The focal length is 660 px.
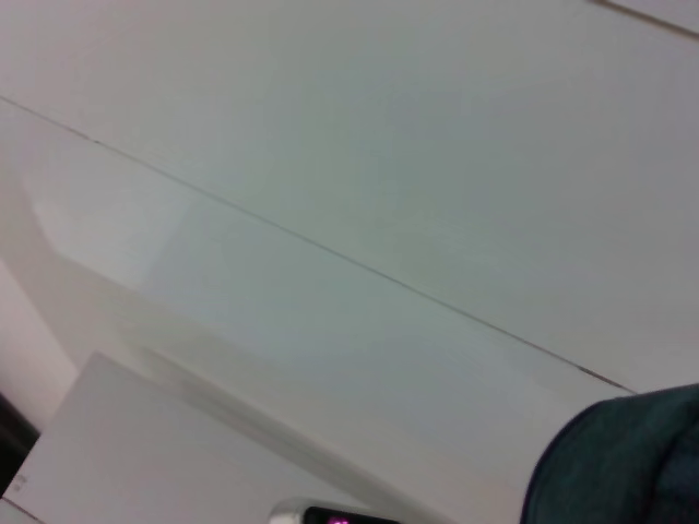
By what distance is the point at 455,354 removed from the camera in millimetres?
755

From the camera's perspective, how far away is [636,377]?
0.637m

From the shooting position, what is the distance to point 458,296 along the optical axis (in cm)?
67.5

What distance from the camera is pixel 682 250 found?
1.667ft

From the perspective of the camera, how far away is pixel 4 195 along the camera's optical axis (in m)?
1.059

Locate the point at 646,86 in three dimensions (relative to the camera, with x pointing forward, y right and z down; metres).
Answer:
(0.427, 0.185, -0.114)

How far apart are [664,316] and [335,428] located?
66.2cm

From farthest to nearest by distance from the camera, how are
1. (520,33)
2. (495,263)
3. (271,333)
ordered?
(271,333)
(495,263)
(520,33)

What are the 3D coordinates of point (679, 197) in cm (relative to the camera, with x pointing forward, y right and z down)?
(47.5, 23.0, -4.8)

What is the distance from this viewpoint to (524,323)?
2.159 ft

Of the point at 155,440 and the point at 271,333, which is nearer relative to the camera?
the point at 271,333

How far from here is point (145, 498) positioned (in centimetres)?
129.9

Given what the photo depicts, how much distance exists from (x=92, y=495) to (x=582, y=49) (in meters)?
1.260

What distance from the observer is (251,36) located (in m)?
0.550

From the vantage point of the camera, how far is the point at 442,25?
1.516ft

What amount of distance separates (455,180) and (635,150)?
147 millimetres

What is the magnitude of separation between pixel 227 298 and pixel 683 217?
2.076ft

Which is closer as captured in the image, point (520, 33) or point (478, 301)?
point (520, 33)

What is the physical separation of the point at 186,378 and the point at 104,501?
28.9 cm

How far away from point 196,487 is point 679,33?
46.15 inches

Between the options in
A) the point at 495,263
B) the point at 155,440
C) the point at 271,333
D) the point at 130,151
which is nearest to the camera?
the point at 495,263

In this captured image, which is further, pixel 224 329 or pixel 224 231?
pixel 224 329

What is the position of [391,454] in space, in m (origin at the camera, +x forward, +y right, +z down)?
(1.071, 0.056, 0.308)
